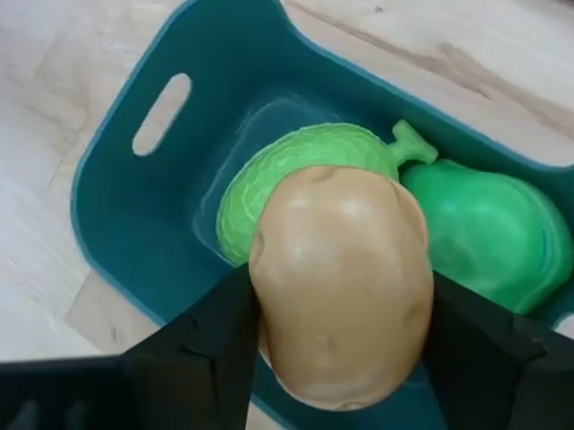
- the surface at (54, 93) to the surface at (488, 393) depth separation: 144mm
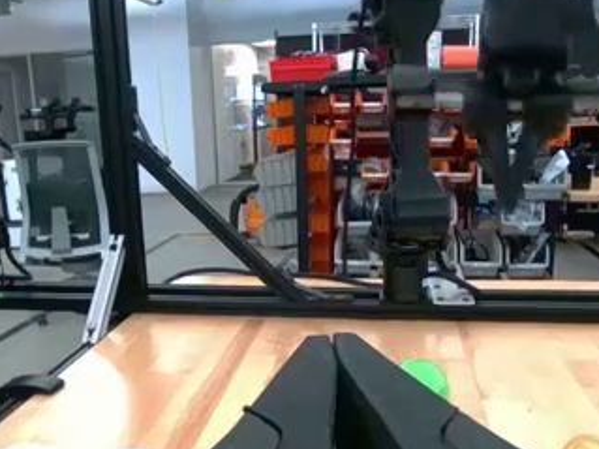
- the surface at (562, 201) to the surface at (61, 371) depth separation: 1521mm
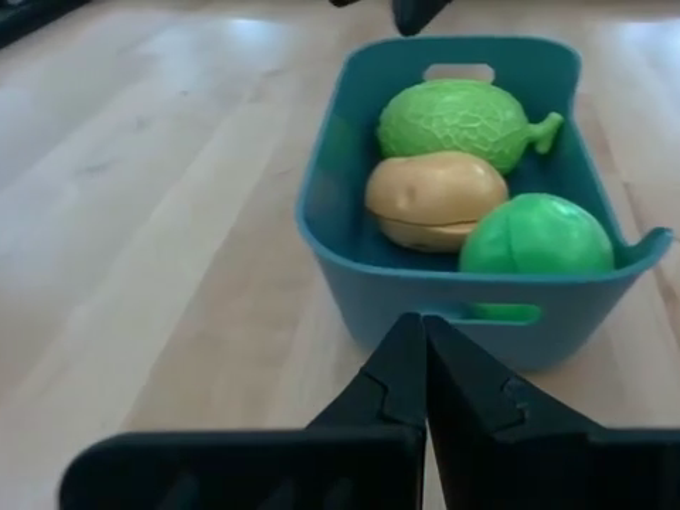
- the surface at (224, 50) to the surface at (30, 469) depth separation: 239mm
